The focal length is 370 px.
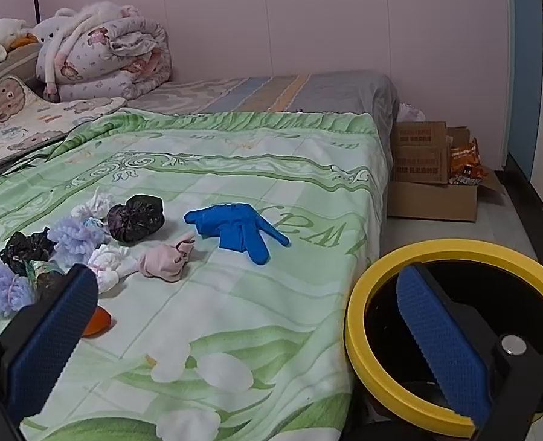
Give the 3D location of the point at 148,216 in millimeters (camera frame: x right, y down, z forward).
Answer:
(-163, -2, 479)

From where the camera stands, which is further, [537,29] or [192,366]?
[537,29]

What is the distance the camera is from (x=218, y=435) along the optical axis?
25.6 centimetres

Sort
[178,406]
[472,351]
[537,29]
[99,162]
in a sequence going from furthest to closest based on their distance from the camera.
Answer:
[537,29] → [99,162] → [178,406] → [472,351]

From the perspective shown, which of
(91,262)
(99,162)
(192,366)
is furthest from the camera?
(99,162)

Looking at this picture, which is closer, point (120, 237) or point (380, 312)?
point (380, 312)

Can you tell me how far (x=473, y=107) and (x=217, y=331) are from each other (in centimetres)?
171.0

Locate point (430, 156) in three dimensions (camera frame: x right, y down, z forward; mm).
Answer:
(666, -248, 1433)

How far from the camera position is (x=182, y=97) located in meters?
1.539

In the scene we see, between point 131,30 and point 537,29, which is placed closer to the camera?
point 537,29

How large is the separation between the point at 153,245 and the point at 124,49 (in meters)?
1.392

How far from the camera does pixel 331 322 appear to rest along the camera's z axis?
35.9cm

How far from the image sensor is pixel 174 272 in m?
0.414

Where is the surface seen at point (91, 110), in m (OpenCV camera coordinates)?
(-0.679, -0.396, 1.235)

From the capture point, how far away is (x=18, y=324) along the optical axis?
0.075 metres

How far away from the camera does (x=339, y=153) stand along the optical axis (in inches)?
29.92

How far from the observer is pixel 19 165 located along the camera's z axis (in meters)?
0.842

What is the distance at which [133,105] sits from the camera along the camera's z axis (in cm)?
148.3

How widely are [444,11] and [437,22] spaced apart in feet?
0.216

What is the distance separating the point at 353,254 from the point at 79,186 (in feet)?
1.836

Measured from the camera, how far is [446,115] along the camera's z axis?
162.3cm

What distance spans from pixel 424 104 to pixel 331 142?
1090 millimetres

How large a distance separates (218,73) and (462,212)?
4.680 ft
